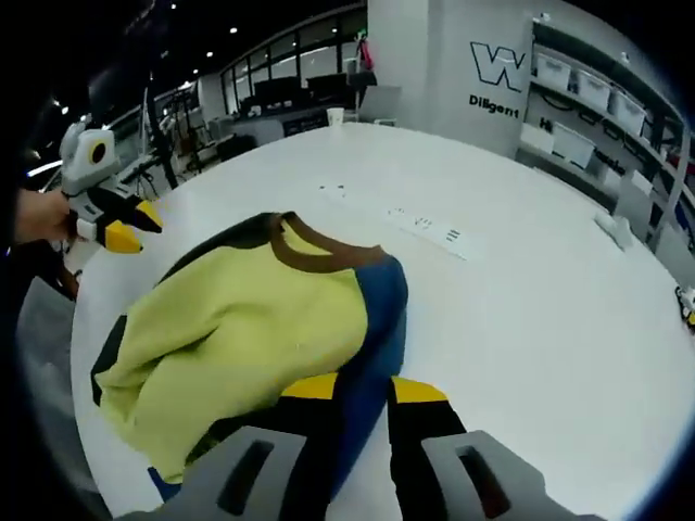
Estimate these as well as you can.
How far is the garment at (x=240, y=326) from where the picture was taken (inches)? Roughly is fine.
7 in
Does the surface at (x=534, y=144) appear closer to the camera than the surface at (x=479, y=397) in this picture? Answer yes or no.
no
Is the surface at (x=487, y=295) nearer to the camera than the surface at (x=223, y=194), or the other way round?
the surface at (x=487, y=295)
between the surface at (x=416, y=175) and the surface at (x=472, y=233) which is further from camera
the surface at (x=416, y=175)
What distance separates the surface at (x=250, y=233) from the camera (inches)? Roughly is fine.
10 in
